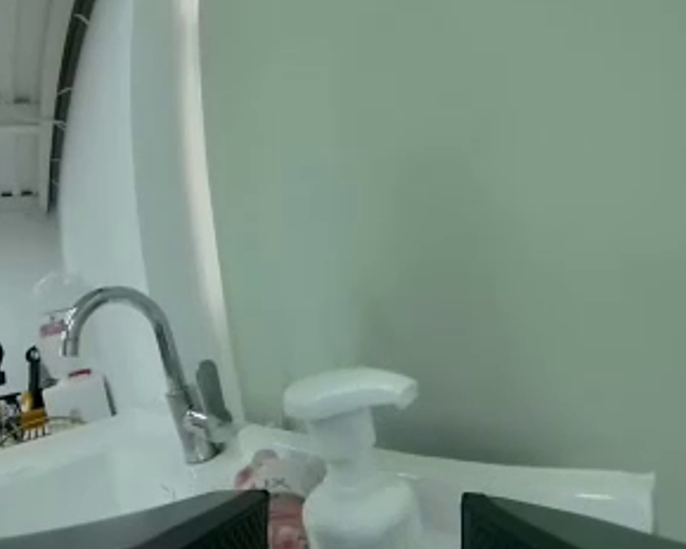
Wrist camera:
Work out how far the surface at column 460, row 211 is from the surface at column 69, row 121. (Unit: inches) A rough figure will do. roughly 109 in
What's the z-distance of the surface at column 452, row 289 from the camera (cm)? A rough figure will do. roughly 39 cm
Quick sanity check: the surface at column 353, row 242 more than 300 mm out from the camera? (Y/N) Y
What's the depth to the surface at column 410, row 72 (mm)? roughly 410 mm
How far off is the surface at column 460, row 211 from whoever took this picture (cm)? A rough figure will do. roughly 38 cm
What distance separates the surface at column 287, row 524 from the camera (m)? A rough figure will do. roughly 0.21 m
